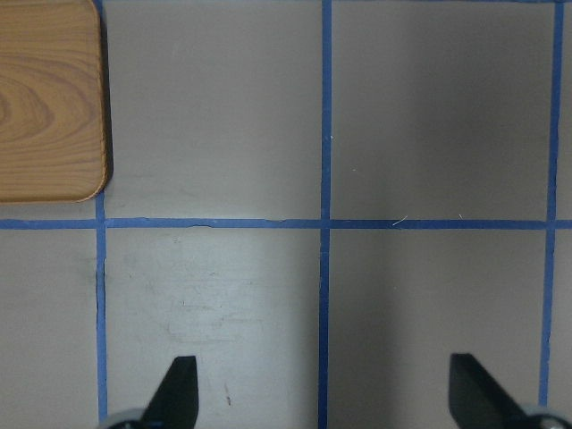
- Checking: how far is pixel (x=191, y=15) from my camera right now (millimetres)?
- 434 millimetres.
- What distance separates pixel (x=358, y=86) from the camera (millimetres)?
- 436 millimetres.
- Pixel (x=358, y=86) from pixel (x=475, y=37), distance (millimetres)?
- 131 millimetres.
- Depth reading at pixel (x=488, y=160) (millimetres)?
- 438 millimetres.
